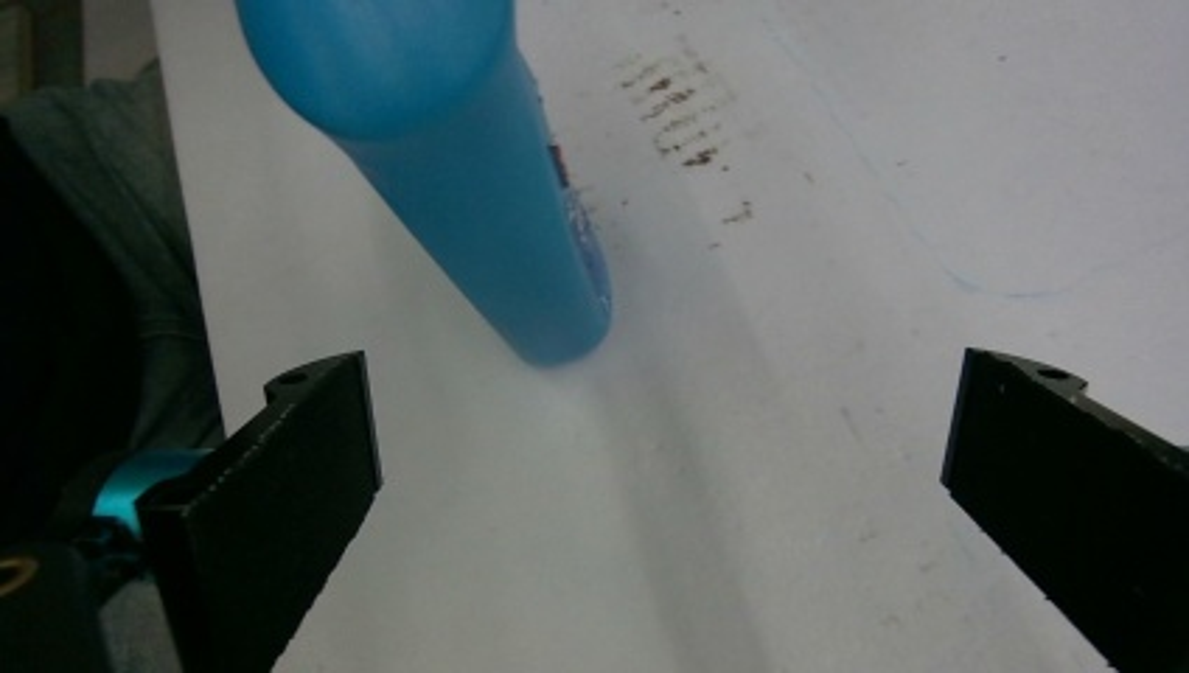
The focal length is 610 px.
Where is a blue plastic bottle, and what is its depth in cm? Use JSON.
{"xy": [399, 74], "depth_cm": 10.4}
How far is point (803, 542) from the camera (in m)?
0.218
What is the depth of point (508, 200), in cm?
13.9
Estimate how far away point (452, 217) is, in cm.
13.7
